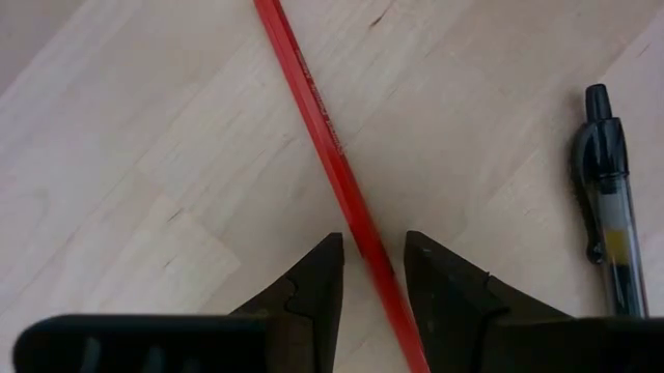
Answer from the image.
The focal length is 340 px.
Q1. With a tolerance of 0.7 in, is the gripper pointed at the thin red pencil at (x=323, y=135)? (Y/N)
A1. N.

